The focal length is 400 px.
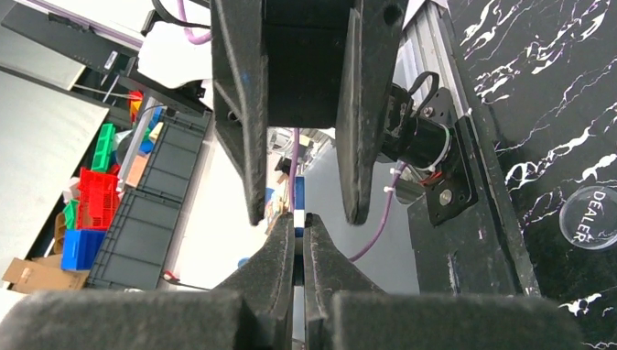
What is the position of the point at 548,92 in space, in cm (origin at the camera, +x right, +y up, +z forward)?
(23.8, 8.2, 39.0)

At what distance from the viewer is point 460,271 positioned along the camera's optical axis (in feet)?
1.391

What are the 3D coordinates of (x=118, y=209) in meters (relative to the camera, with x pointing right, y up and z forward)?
(-1.089, -0.196, 2.262)

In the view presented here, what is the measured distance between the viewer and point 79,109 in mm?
2778

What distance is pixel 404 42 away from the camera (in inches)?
29.14

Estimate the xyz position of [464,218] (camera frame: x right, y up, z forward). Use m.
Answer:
(0.175, -0.048, 0.445)

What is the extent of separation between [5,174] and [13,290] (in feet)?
2.563

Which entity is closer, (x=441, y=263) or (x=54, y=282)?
(x=441, y=263)

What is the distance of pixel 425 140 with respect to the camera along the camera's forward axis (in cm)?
47.8

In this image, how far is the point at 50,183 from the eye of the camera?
2.420 metres

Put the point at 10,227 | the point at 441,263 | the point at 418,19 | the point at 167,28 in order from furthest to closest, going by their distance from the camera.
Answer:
the point at 10,227 > the point at 418,19 > the point at 441,263 > the point at 167,28

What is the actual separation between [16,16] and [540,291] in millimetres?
962

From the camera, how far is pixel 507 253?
377mm

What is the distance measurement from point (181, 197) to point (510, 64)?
2.237m

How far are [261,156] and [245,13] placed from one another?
5.4 cm

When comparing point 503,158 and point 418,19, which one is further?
point 418,19

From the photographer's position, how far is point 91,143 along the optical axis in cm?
267.1

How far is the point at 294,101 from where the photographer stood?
195mm

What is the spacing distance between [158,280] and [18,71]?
6.196 ft

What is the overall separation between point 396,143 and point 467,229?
12.2 cm

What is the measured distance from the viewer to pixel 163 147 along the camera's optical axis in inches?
102.01

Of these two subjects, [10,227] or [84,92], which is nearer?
[10,227]

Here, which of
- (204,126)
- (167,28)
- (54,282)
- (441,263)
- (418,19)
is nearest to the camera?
(167,28)
